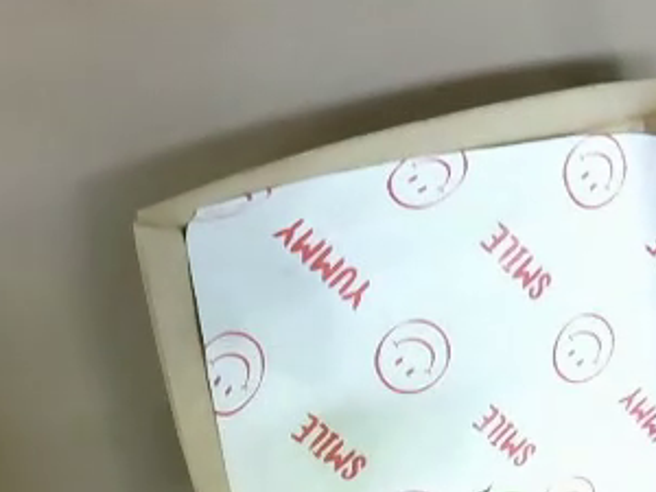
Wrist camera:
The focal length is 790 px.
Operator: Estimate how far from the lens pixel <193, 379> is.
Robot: 159 millimetres
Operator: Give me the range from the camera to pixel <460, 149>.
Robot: 162 millimetres
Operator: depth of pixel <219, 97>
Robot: 159 millimetres
